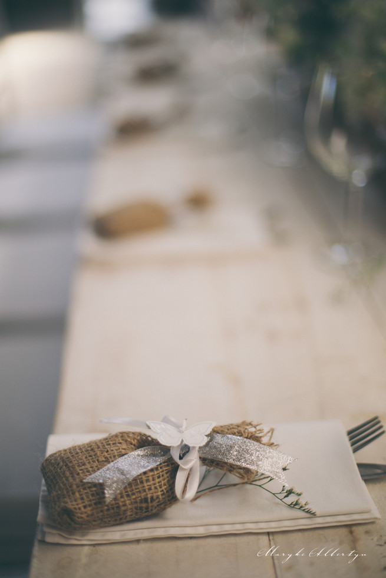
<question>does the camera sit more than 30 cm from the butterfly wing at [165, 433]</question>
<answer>yes</answer>
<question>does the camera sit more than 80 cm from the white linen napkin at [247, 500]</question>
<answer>no</answer>
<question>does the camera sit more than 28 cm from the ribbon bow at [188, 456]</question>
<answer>yes</answer>
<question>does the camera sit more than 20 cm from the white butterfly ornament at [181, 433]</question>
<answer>yes</answer>
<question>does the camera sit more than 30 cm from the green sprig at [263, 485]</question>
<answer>yes</answer>
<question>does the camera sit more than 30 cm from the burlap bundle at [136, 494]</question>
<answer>yes</answer>
